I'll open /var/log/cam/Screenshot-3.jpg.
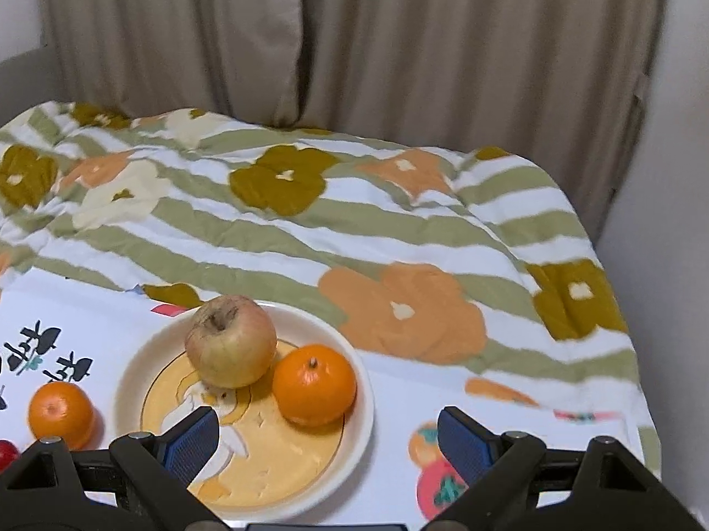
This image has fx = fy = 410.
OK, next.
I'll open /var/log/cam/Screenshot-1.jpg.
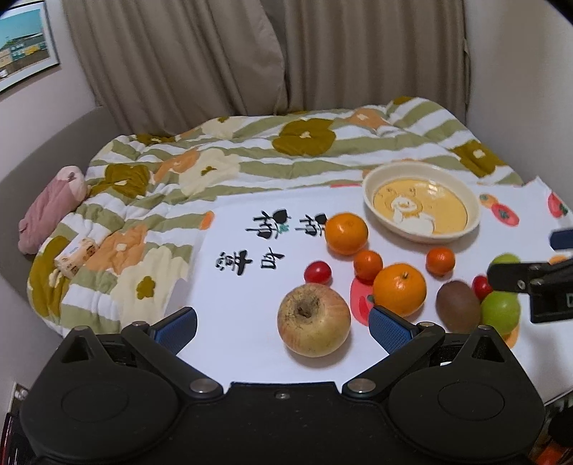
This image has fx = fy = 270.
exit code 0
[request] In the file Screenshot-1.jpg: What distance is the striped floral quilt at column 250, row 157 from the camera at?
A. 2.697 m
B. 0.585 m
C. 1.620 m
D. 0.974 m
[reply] D. 0.974 m
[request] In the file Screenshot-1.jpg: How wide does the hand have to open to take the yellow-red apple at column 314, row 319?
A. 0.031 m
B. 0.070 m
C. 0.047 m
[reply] B. 0.070 m
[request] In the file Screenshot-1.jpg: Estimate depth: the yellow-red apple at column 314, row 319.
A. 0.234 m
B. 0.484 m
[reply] A. 0.234 m
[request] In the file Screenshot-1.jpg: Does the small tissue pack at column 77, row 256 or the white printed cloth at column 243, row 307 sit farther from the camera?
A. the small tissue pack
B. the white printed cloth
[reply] A. the small tissue pack
